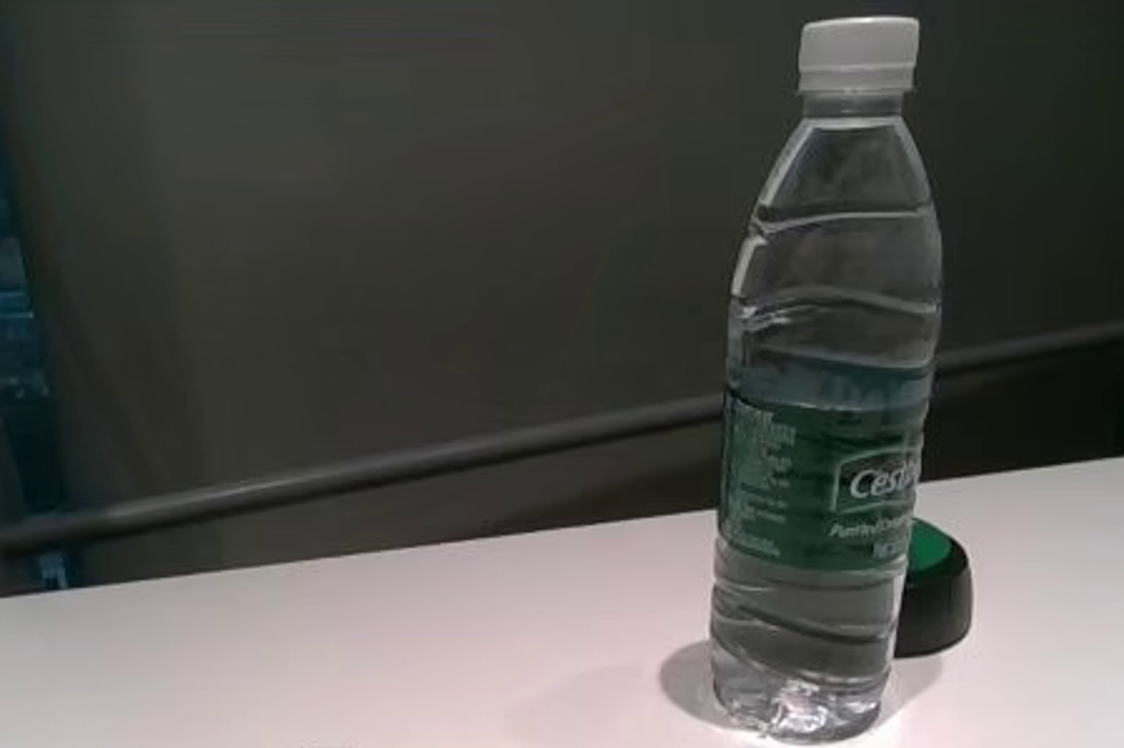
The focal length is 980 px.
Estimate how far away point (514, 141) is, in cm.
87.6
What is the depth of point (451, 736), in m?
0.354
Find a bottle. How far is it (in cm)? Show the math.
Location: (837, 273)
Edges: (805, 741), (853, 17)
Span in pixels = √((853 - 805)² + (741 - 17)²) = 726 px
Real span ≈ 21.6 cm
Distance from the camera = focal length × real span / span in pixels = 980 × 21.6 / 726 = 29.2 cm
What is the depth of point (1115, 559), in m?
0.455
